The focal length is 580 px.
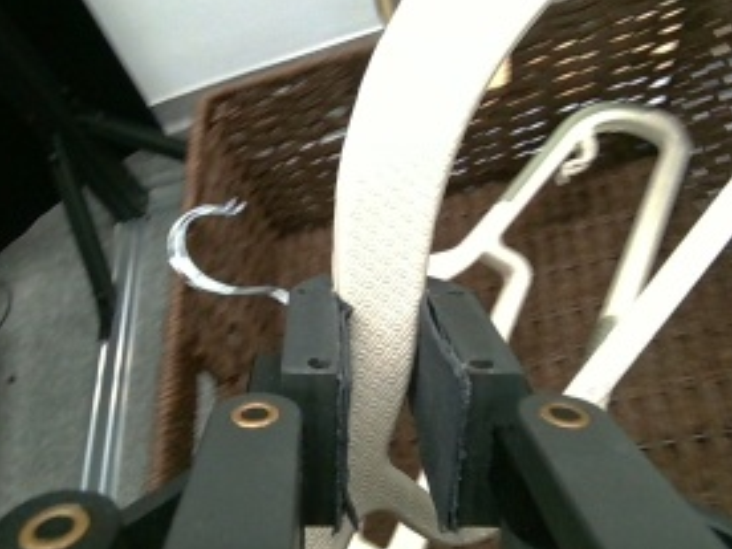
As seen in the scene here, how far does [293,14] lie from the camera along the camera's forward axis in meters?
1.371

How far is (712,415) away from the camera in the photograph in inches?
10.55

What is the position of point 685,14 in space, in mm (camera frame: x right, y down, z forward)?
(158, -129, 301)

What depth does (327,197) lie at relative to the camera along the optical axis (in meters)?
0.370

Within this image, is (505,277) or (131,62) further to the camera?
(131,62)

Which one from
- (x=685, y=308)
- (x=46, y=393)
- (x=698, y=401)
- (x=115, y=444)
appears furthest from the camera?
(x=46, y=393)

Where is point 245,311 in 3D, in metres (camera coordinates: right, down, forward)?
(-0.064, 0.020, 0.298)

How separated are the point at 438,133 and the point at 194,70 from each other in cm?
149.2

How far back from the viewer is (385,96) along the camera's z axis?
80 millimetres

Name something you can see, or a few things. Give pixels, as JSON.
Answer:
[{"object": "cream plastic hanger", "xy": [420, 133]}]

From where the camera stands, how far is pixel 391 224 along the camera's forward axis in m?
0.086

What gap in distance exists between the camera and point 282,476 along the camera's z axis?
0.198 ft

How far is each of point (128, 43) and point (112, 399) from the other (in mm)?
834

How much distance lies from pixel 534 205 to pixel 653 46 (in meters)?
0.101

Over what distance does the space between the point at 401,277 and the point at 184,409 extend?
153 millimetres

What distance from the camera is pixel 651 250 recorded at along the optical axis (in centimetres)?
31.2

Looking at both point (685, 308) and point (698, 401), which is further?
point (685, 308)

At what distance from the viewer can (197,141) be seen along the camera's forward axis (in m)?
0.283
